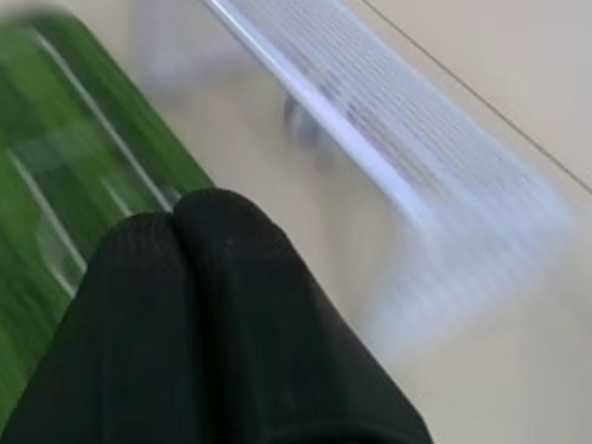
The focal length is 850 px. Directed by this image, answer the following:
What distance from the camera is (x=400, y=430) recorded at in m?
0.07

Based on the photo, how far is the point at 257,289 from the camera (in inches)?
2.84

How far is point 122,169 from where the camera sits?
9.36 inches

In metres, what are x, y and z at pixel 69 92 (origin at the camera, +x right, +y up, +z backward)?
(-0.070, 0.040, -0.253)

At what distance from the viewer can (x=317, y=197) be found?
247mm

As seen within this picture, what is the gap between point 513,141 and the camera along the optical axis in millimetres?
274

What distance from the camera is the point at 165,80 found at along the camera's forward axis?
0.27m

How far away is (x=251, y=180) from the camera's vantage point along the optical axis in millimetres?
247

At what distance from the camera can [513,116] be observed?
0.930ft

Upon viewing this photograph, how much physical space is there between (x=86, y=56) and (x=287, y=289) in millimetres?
210

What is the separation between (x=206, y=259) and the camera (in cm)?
7.7

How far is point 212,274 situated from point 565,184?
0.688 feet

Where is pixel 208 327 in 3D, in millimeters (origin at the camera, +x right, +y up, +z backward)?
(-7, -9, -72)

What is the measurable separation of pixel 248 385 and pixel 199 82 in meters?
0.21

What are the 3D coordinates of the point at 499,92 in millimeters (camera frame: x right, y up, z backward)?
(65, 43, -290)
